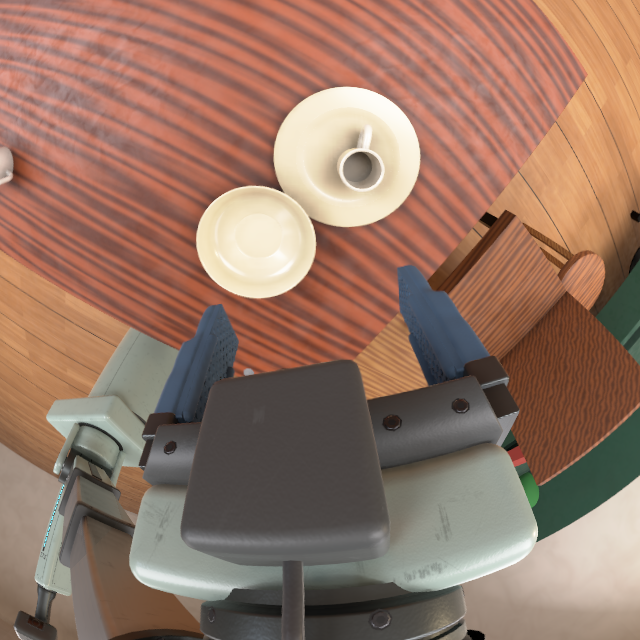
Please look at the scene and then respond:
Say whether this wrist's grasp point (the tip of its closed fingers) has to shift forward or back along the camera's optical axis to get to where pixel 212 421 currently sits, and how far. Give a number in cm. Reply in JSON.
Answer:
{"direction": "back", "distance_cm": 10.9}

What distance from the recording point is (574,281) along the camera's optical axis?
878mm

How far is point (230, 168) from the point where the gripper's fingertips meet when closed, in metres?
0.343

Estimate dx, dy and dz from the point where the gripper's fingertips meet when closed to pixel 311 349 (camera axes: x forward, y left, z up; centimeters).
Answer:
(44.4, 1.3, -6.8)

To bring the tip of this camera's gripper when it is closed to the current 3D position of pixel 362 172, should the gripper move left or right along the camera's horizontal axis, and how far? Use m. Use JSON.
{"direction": "right", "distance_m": 0.067}

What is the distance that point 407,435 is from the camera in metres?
0.062

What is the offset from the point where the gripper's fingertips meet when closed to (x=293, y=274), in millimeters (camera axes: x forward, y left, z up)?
(304, 38, 65)

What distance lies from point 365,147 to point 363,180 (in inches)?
2.69

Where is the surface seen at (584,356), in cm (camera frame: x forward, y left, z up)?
(70.2, -89.4, -12.3)

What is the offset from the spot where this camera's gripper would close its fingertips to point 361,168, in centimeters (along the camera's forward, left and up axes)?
(23.1, -6.5, 21.5)

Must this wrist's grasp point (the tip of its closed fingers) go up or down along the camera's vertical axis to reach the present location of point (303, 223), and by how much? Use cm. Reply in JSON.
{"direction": "up", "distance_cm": 13.6}

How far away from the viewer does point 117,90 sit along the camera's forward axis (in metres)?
0.279

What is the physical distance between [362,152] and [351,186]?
70 mm

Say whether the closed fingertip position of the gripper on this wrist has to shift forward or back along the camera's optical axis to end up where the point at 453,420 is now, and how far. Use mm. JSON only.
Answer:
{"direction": "back", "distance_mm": 96}

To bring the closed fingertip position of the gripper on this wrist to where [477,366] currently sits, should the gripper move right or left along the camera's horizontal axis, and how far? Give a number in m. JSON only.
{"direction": "right", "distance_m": 0.054}

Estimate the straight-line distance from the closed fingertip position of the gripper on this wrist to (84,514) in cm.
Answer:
30.8

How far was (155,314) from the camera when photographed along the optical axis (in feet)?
1.738

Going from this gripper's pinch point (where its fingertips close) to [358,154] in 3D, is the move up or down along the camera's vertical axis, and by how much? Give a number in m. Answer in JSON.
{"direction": "up", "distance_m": 0.232}

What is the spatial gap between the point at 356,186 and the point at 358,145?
63 millimetres

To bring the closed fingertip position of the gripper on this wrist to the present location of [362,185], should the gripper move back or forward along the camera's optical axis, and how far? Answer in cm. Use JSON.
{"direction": "forward", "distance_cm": 22.1}
